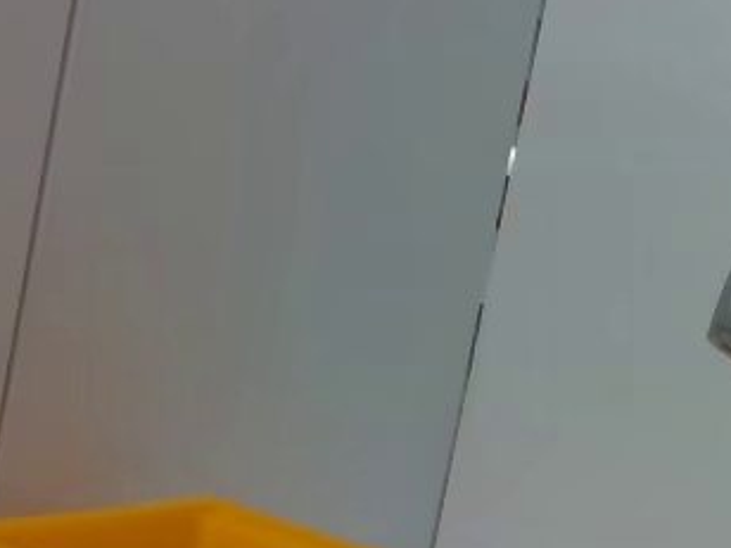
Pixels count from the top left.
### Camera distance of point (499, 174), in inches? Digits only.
34.6

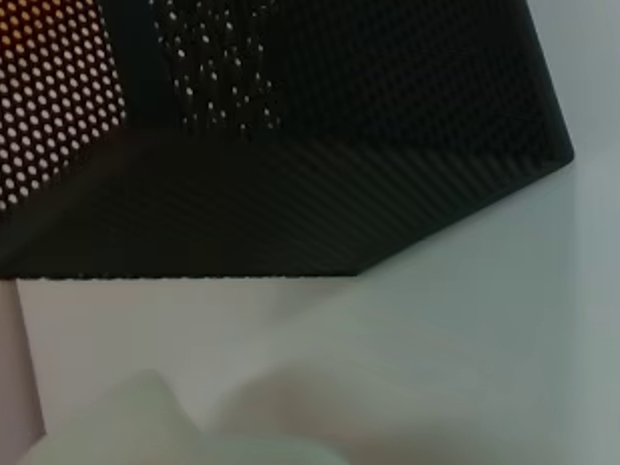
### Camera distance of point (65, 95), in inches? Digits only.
10.0

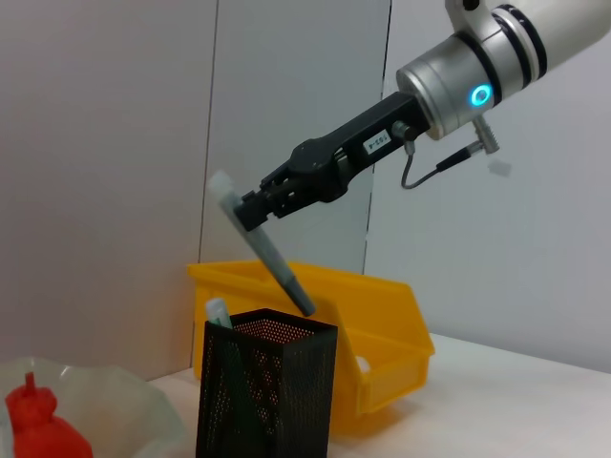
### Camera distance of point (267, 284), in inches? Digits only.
21.0

